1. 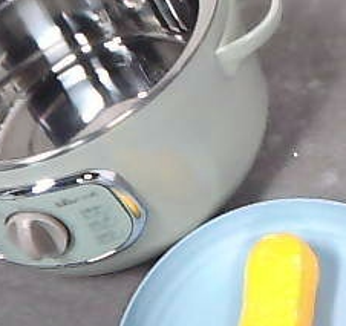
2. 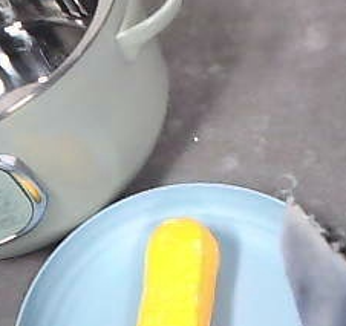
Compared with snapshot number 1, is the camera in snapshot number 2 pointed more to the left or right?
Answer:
right
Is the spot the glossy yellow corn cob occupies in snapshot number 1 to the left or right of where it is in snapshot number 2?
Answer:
right
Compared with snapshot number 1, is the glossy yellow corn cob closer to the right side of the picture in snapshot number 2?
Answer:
no
